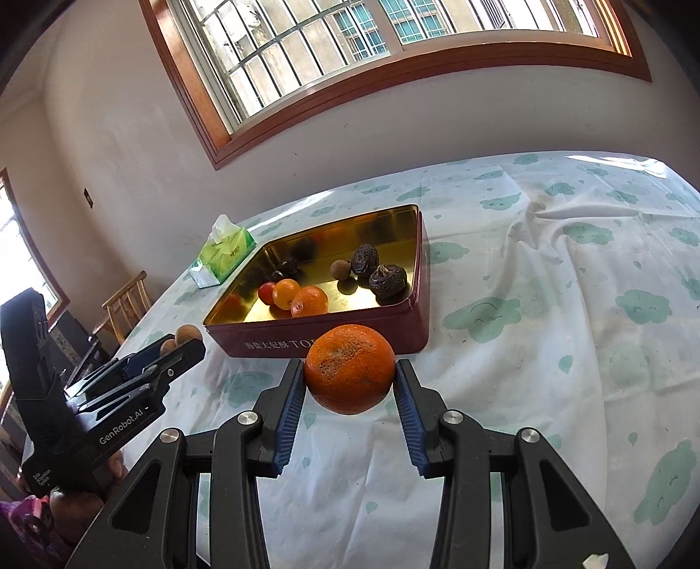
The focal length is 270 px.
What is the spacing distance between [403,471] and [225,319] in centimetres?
26.2

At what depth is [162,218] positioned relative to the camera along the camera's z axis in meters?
1.223

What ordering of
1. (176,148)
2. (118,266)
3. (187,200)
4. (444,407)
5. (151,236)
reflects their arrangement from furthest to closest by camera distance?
(118,266), (151,236), (187,200), (176,148), (444,407)

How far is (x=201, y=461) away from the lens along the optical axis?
0.203 feet

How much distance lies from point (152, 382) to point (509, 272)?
29.6cm

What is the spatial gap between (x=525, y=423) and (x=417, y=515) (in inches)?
3.29

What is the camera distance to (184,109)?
705 mm

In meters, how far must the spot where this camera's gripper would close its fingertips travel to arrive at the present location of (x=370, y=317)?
0.065

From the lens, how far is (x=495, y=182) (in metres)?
0.382

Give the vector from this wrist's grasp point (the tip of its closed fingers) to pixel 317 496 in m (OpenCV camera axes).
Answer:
(-0.021, 0.093, 0.010)

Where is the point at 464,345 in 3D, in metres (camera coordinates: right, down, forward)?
(0.087, 0.036, 0.187)

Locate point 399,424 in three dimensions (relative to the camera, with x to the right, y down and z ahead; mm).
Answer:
(33, 83, 161)

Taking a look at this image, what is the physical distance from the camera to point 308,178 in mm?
806

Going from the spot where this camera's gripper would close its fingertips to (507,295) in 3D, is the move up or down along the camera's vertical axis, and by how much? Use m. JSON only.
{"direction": "up", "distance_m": 0.038}

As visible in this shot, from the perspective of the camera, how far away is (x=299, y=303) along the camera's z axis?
0.855 feet

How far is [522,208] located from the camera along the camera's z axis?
0.269 metres

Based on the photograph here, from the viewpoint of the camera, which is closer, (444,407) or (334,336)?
(444,407)

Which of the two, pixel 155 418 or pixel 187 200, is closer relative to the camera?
pixel 155 418

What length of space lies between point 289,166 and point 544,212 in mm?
764

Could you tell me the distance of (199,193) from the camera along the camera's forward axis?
1005 millimetres

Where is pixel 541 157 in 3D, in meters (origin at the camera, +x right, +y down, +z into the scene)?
(0.410, -0.298, 0.404)

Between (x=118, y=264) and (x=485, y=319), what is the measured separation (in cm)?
309.1

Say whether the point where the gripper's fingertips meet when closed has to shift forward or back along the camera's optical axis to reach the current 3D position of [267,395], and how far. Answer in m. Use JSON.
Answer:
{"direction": "back", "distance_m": 0.037}

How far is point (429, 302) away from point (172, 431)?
21.7 cm

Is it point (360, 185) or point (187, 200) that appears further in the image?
point (187, 200)

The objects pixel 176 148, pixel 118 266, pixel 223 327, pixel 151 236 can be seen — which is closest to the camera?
pixel 223 327

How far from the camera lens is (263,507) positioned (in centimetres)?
14.1
